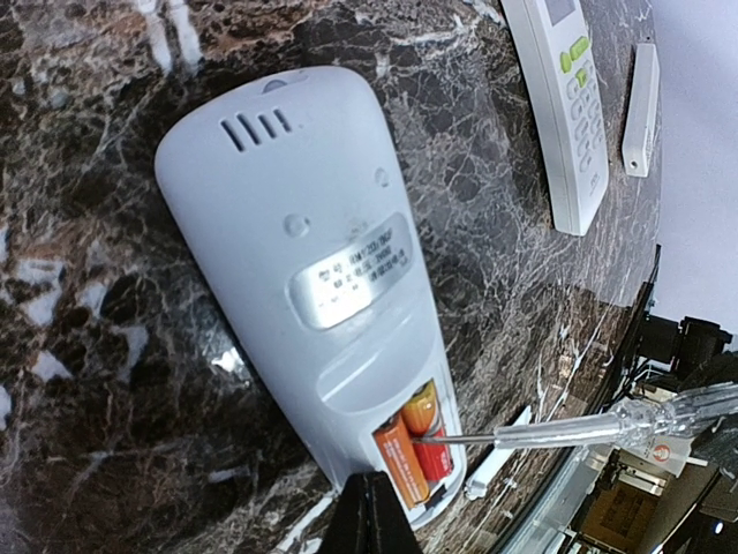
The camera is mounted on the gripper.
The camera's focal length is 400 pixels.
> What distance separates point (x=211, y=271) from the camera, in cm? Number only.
6.4
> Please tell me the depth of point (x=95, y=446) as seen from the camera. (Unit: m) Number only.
0.062
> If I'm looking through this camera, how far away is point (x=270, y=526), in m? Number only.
0.097
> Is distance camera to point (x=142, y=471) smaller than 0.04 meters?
no
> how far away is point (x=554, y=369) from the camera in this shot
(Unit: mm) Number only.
230
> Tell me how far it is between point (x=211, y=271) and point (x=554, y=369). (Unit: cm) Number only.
23.2
